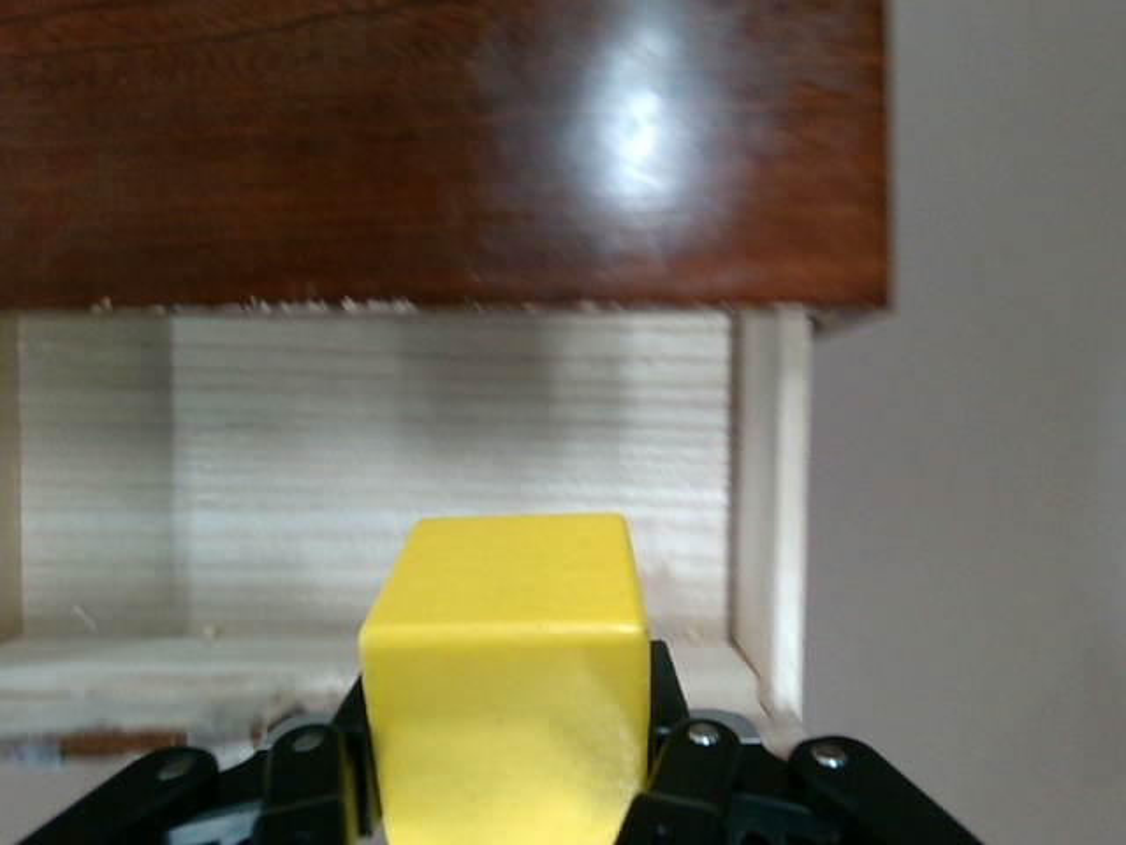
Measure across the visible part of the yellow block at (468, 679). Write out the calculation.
Real size ≈ 5.0 cm
Edge pixels: (363, 679), (648, 679)
Size in the image = 648 - 363 = 285 px
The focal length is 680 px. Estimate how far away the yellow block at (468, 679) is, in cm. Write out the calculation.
Distance = focal length * real size / size in the image = 680 * 5.0 / 285 = 11.9 cm
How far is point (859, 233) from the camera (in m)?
0.175
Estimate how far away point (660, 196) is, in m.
0.178
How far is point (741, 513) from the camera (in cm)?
27.7
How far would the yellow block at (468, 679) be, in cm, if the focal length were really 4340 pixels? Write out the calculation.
Distance = focal length * real size / size in the image = 4340 * 5.0 / 285 = 76.1 cm
